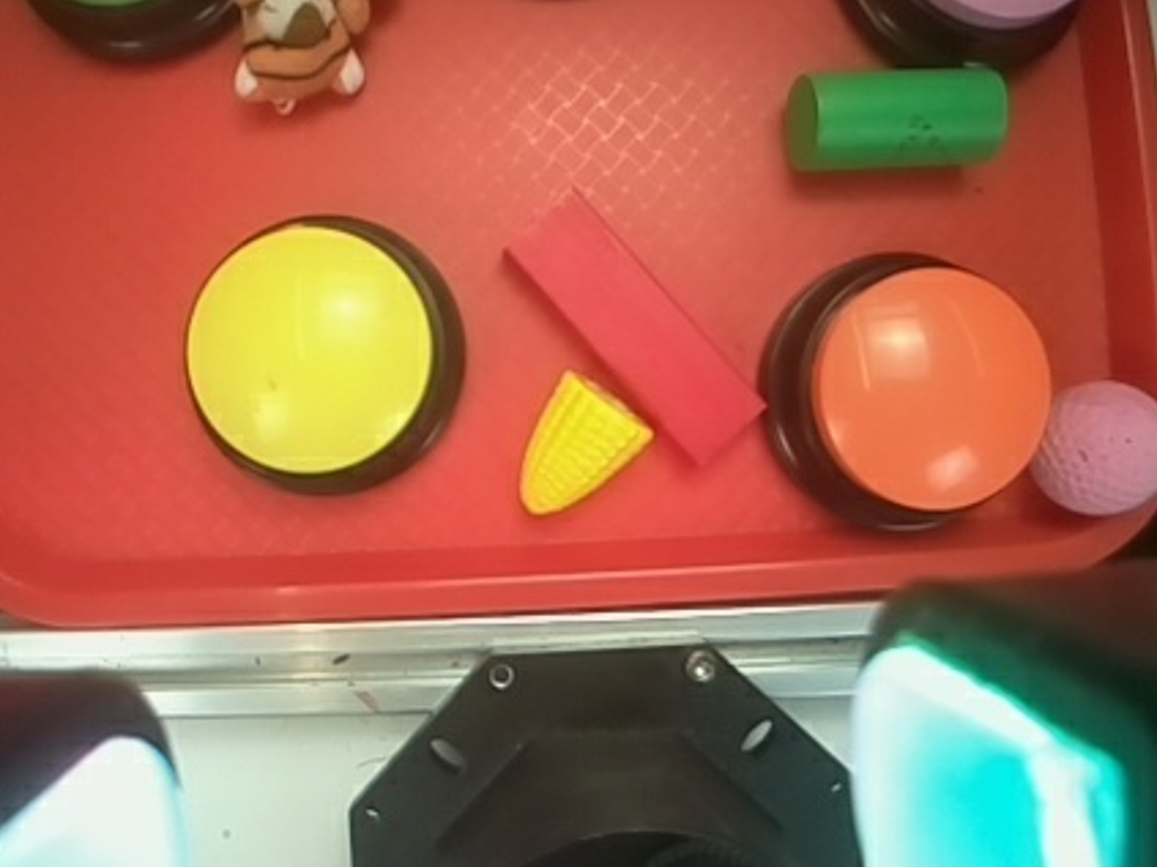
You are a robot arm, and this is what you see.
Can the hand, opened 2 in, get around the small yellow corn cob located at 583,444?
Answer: yes
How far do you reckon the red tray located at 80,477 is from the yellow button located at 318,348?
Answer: 3.8 in
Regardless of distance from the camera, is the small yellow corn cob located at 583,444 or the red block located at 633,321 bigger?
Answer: the red block
